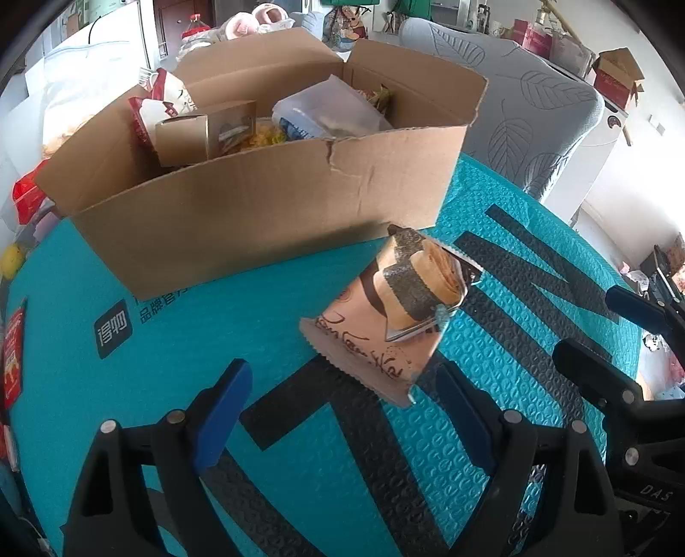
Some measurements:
Which object lies further away from the lens, the surface at (x=467, y=191) or the surface at (x=133, y=203)?
surface at (x=467, y=191)
Does the surface at (x=557, y=229) lie beyond 9 centimetres of the camera? True or false?
true
In the actual world, the surface at (x=462, y=244) is how far from the surface at (x=557, y=229)? (Unit: centimetres)
13.3
What is the depth value of the surface at (x=260, y=370)? (Unit: centimetres)
13.1
Find the depth of the surface at (x=516, y=106). (Unit: centimetres)
29.9
Identify whichever of the surface at (x=210, y=291) and the surface at (x=462, y=244) lies farther from the camera.
surface at (x=462, y=244)
